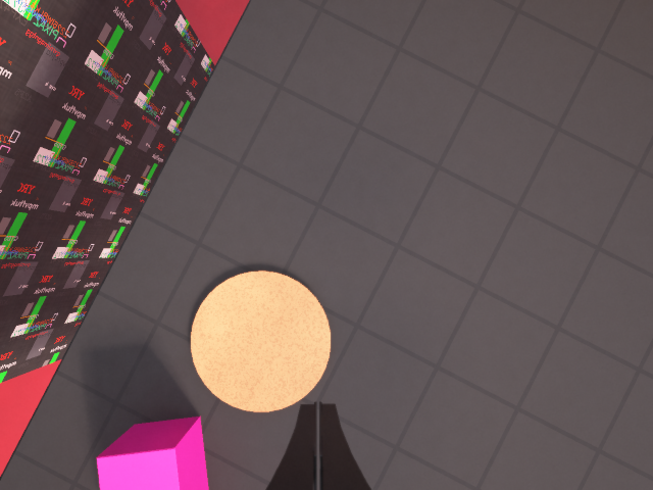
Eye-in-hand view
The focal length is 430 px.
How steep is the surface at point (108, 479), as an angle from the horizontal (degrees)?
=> 0°
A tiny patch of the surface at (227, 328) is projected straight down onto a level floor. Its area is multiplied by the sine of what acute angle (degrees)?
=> 90°
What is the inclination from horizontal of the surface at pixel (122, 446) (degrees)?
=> 90°
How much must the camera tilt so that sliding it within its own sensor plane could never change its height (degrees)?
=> 1°
